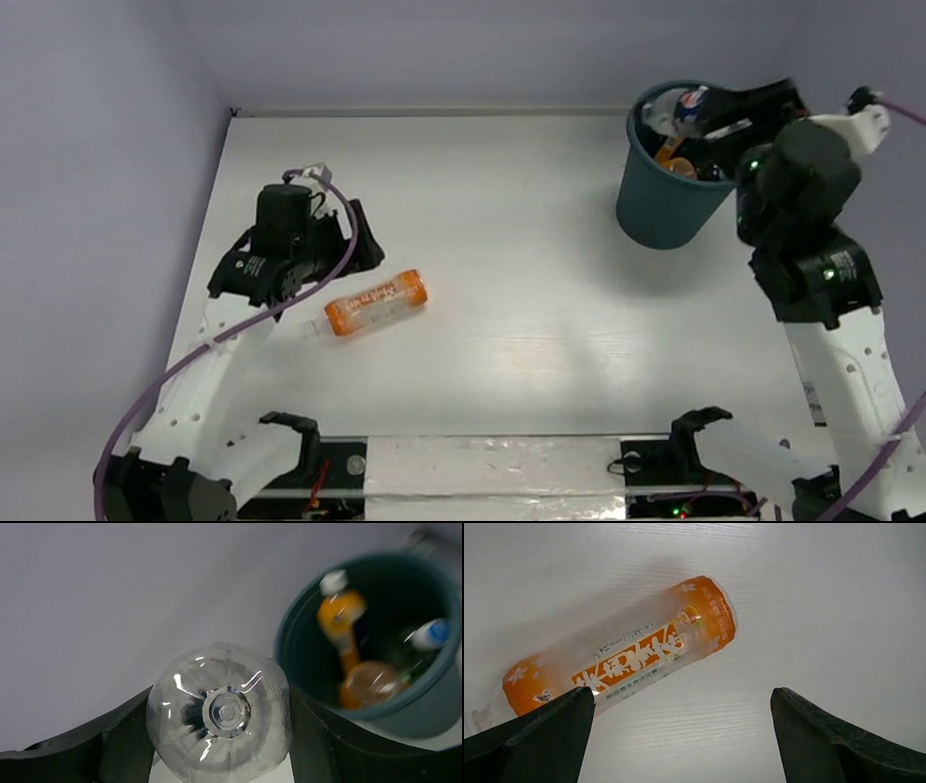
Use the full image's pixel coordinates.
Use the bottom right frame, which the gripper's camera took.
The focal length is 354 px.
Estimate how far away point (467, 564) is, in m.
0.260
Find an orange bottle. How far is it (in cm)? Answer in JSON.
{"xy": [621, 658], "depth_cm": 25.5}
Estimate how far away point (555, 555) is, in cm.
28.1
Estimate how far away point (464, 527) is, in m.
0.256
